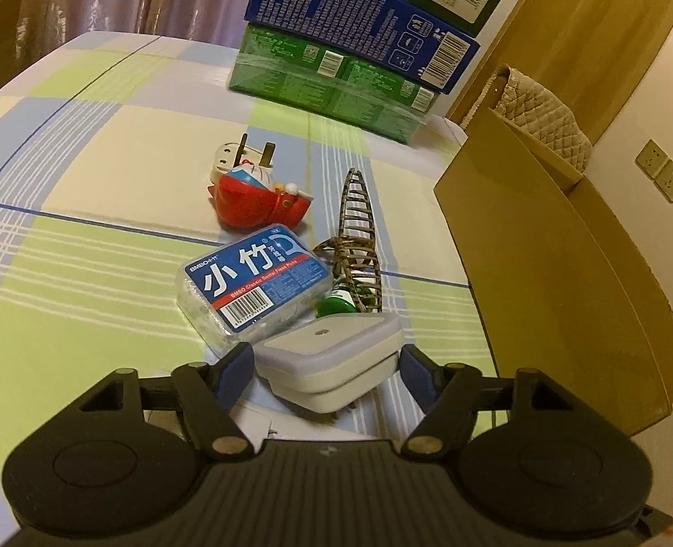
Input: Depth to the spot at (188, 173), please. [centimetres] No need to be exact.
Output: 25
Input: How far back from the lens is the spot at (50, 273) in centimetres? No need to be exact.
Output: 15
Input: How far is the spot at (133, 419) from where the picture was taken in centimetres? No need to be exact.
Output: 6
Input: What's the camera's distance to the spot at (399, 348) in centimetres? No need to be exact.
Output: 15
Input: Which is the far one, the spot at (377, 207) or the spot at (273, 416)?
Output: spot at (377, 207)
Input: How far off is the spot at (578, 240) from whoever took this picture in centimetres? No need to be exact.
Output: 19
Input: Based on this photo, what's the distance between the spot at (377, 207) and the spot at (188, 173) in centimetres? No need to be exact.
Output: 18
